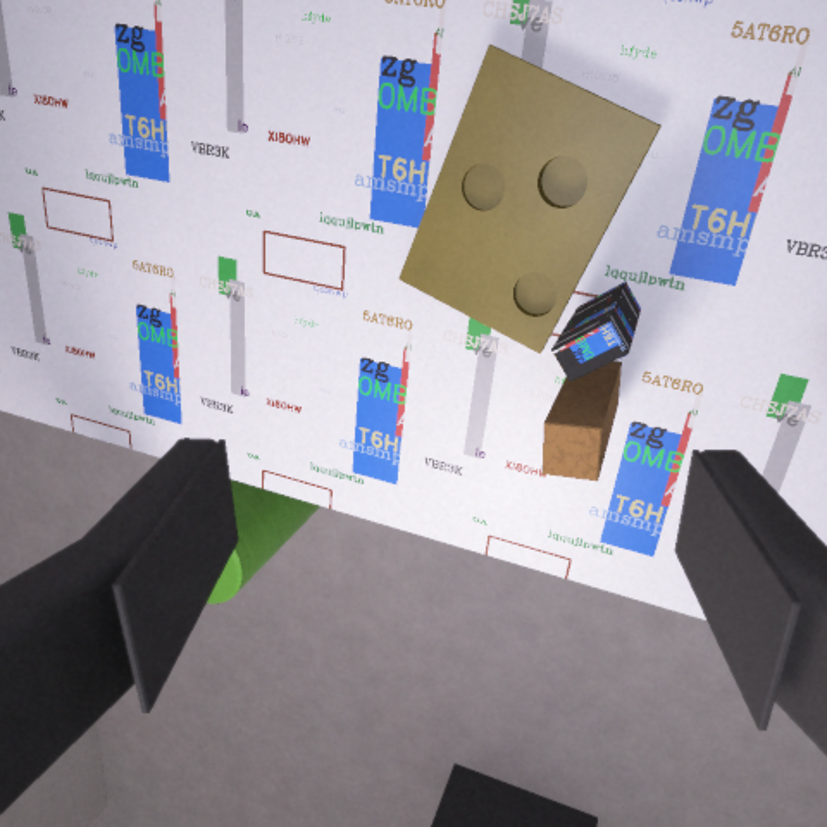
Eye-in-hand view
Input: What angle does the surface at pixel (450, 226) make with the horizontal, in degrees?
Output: 0
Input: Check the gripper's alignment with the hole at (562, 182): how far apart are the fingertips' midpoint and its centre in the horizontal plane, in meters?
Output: 0.044
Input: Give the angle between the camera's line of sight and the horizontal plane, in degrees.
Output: 59
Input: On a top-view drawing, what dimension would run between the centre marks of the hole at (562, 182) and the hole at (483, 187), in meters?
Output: 0.045
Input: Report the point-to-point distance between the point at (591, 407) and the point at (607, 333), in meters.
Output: 0.044
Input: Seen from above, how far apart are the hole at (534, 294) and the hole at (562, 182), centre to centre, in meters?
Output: 0.065
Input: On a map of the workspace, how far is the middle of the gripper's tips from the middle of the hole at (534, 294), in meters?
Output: 0.057
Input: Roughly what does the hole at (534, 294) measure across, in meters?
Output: 0.027
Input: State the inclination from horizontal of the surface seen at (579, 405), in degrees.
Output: 90
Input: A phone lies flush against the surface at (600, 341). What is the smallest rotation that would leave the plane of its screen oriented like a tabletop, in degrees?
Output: 0
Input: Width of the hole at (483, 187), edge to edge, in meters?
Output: 0.026
